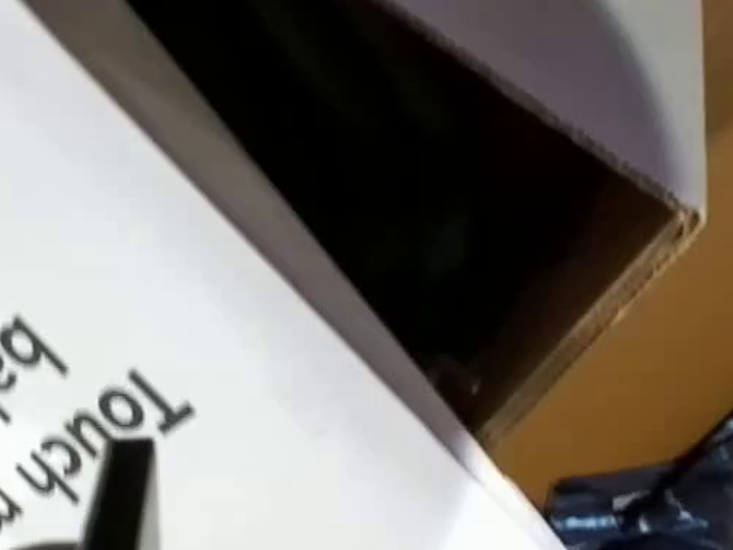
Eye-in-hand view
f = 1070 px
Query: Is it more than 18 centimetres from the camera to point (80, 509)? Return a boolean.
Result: true
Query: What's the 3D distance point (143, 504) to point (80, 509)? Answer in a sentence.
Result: My estimate is 21.2 centimetres.
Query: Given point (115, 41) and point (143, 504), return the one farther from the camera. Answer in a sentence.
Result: Point (115, 41) is farther.
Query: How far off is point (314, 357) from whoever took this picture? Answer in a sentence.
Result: The depth is 28.2 centimetres.
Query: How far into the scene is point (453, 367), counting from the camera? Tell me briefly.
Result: Maybe 34.8 centimetres.
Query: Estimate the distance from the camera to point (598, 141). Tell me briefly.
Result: 24.8 centimetres or so.
